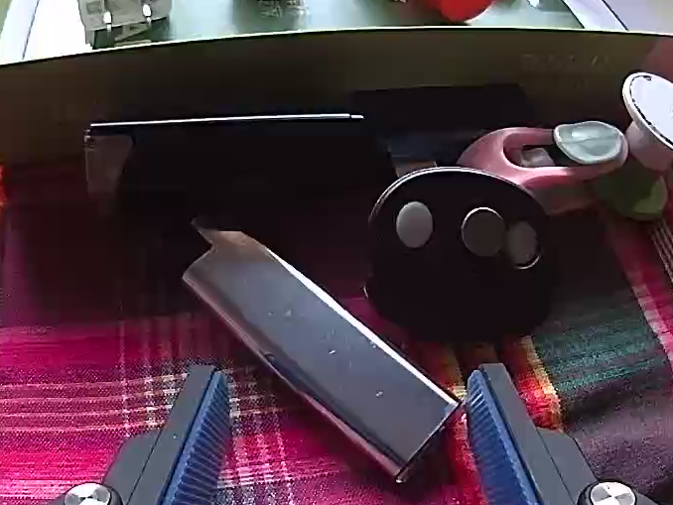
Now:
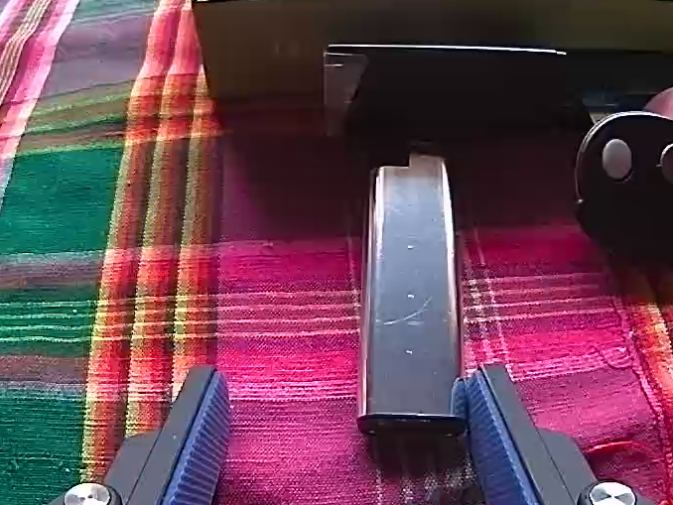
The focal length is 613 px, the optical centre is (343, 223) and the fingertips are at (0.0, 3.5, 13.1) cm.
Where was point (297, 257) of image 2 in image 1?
[68, 345]
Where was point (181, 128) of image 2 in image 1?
out of view
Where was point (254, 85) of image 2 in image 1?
[44, 149]
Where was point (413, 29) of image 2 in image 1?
[196, 87]
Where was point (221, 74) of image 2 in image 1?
[4, 141]
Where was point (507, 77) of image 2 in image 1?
[295, 141]
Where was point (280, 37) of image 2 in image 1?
[57, 100]
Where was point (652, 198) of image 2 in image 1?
[458, 267]
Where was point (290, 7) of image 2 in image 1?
[64, 69]
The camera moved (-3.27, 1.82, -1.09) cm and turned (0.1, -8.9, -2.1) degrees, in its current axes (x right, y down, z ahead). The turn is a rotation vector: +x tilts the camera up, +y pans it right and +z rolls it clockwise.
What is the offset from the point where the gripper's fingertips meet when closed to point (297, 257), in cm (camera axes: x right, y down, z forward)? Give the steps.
Match in image 1: (68, 345)
Lens distortion: too large to triangulate
Depth ≈ 15.0 cm
Right of the camera = (x - centre x) × depth / focal length = (297 - 343) × 15.0 / 613 = -1.1 cm
Down from the camera = (y - centre y) × depth / focal length = (257 - 223) × 15.0 / 613 = 0.8 cm
Offset = (right, down, depth) - fingertips = (-1.1, 0.8, 15.0) - (0.0, 3.5, 13.1) = (-1.1, -2.7, 1.9) cm
Between the fingers? no
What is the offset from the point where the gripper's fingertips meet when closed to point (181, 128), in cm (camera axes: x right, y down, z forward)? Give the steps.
Match in image 1: out of view, so can't triangulate
Depth ≈ 17.5 cm
Right of the camera ≈ -4.8 cm
Down from the camera ≈ -2.8 cm
Offset = (right, down, depth) - fingertips = (-4.8, -2.8, 17.5) - (0.0, 3.5, 13.1) = (-4.8, -6.3, 4.4) cm
Between the fingers? no
